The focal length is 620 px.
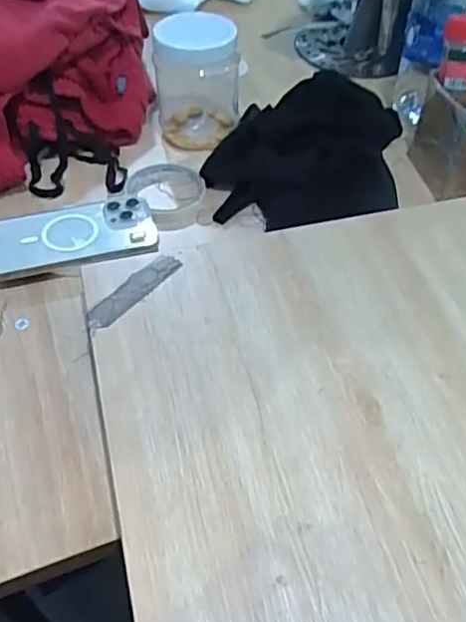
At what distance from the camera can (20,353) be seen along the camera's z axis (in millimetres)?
544

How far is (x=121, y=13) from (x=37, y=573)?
1.988 ft

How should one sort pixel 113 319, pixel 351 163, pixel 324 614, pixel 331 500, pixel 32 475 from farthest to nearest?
pixel 351 163, pixel 113 319, pixel 32 475, pixel 331 500, pixel 324 614

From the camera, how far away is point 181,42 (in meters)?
0.66

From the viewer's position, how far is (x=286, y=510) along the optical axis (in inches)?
16.00

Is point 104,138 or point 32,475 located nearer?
point 32,475

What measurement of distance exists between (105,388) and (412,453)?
0.23 m

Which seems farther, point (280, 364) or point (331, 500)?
point (280, 364)

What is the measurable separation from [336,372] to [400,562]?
0.15 metres

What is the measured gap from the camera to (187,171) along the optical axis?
71.1 cm

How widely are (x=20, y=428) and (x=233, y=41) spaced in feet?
1.49

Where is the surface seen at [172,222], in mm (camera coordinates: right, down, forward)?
(-63, -92, 659)

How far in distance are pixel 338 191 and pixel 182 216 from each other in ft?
0.56

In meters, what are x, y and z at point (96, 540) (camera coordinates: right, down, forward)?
(-0.096, 0.162, 0.436)

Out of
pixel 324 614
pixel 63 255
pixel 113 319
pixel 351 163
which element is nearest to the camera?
pixel 324 614

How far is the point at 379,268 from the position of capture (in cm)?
54.7

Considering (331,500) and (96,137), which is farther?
(96,137)

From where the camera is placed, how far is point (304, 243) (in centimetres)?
57.3

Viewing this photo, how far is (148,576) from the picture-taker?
0.37 meters

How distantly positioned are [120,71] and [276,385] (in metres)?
0.47

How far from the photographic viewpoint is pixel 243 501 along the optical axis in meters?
0.41

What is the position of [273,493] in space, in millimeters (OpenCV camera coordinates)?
(27, 124, 415)

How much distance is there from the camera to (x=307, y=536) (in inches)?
15.51
